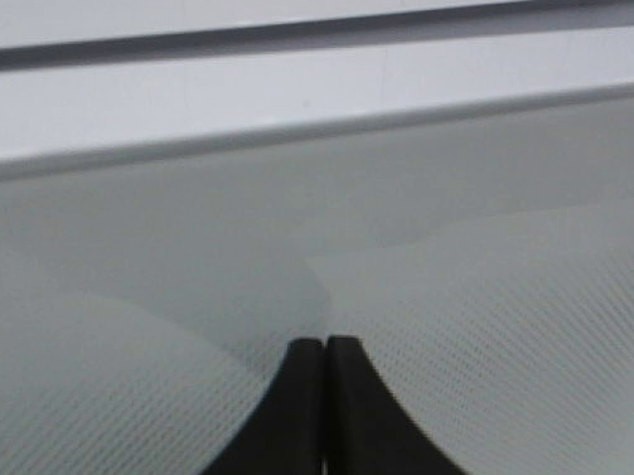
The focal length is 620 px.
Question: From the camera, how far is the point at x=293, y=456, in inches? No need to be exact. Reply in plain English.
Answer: The point at x=293, y=456 lies at roughly 3 in from the camera.

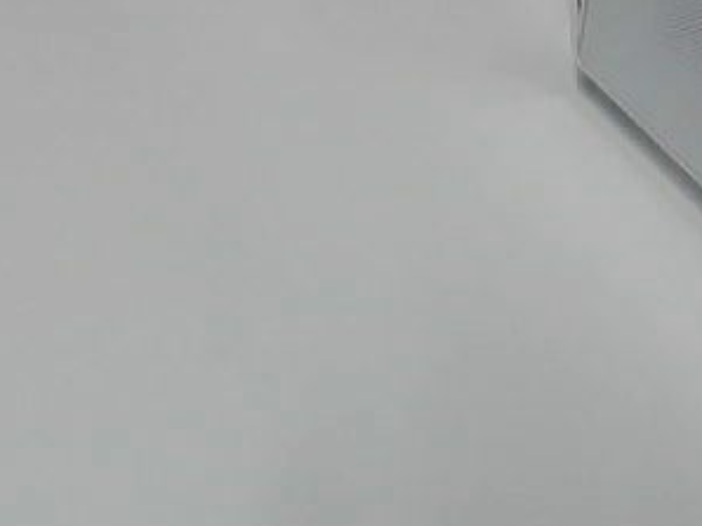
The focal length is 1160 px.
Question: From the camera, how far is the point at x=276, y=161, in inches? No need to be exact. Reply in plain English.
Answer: The point at x=276, y=161 lies at roughly 19 in from the camera.

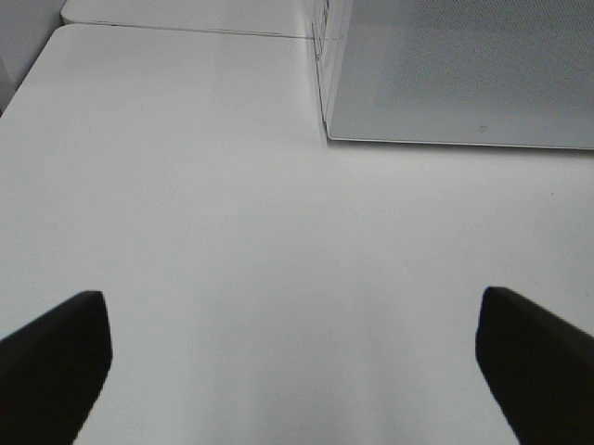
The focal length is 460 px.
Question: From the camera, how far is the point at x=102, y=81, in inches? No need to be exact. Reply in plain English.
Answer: The point at x=102, y=81 lies at roughly 23 in from the camera.

